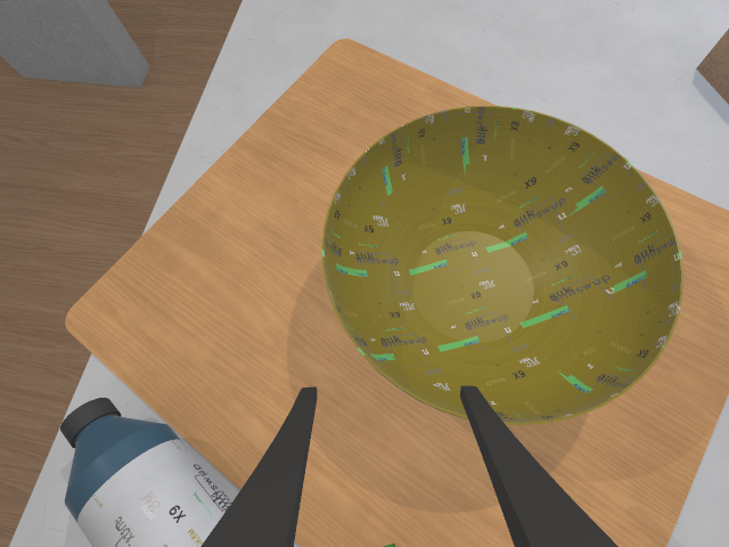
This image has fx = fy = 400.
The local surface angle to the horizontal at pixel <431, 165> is 55 deg.
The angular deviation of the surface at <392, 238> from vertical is 52 deg.
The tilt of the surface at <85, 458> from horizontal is 34 deg.
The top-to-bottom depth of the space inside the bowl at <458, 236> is 7.5 cm.
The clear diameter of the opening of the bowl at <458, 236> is 20.3 cm.
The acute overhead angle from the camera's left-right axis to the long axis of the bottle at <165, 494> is 42 deg.
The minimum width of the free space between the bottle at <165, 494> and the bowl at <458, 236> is 11.6 cm.
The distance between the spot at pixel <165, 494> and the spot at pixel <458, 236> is 25.8 cm.
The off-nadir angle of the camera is 23 deg.
